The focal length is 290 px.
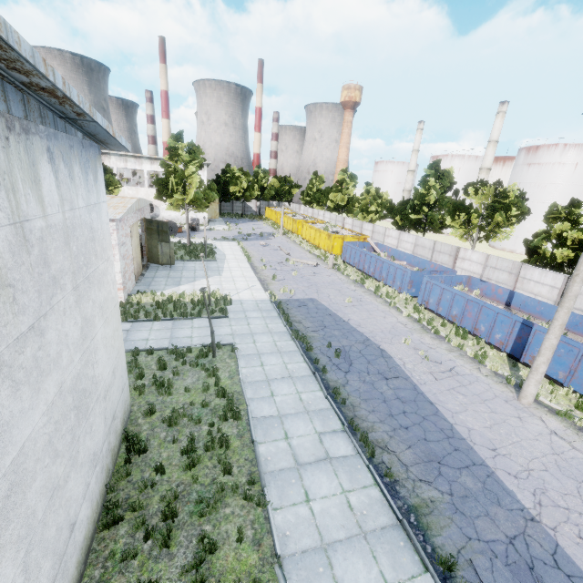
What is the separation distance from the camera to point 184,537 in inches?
253

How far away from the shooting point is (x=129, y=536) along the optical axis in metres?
6.35

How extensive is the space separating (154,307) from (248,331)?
6.25 m

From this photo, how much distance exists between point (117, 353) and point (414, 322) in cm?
1652

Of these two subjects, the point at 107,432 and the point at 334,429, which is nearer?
the point at 107,432

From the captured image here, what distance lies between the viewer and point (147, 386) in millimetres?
10883

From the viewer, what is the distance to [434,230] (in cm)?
3344

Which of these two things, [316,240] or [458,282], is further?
[316,240]

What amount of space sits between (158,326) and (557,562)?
16.2 m

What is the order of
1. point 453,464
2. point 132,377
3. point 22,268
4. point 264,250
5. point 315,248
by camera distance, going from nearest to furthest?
1. point 22,268
2. point 453,464
3. point 132,377
4. point 264,250
5. point 315,248

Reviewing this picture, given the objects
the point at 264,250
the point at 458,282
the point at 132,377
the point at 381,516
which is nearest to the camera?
the point at 381,516

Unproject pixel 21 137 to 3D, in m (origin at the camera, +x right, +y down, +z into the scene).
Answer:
(-3.65, -2.09, 3.94)

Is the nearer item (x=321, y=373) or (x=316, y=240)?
(x=321, y=373)

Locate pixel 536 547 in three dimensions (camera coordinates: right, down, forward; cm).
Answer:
(576, 602, 687)

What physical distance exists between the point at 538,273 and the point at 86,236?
1001 inches

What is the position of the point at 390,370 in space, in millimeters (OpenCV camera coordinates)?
(4516, 3601, 13320)

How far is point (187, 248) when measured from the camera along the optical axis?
103 feet

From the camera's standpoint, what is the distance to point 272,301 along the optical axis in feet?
65.7

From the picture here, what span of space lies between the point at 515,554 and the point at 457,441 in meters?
3.22

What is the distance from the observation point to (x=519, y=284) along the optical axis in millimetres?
21312

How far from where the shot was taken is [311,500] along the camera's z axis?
744 centimetres

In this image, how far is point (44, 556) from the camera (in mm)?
4312

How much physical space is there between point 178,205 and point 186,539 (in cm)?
3069
